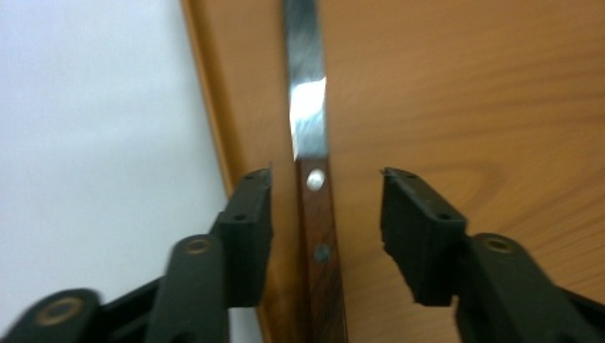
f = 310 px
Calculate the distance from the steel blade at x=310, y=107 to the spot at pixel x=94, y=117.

Approx. 88 millimetres

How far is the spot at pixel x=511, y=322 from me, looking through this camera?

Approx. 45 millimetres

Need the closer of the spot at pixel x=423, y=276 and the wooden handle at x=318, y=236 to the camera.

The spot at pixel x=423, y=276

